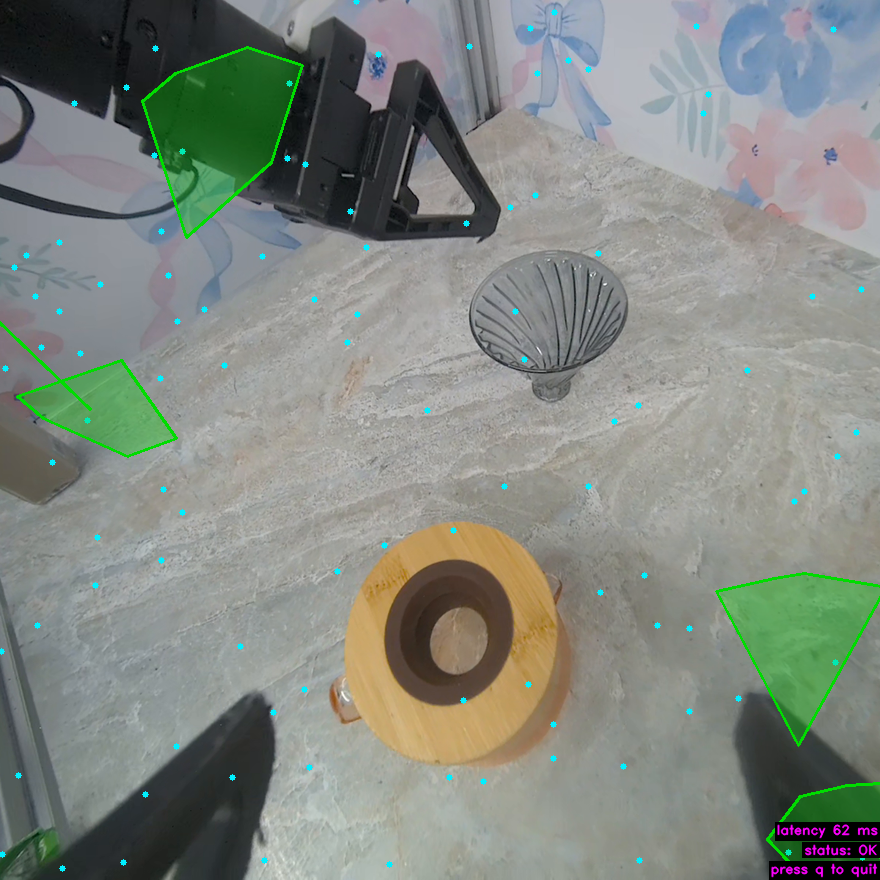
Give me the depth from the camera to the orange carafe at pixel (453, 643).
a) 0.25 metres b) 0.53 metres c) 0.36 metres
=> a
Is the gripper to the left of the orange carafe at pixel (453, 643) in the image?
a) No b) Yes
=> a
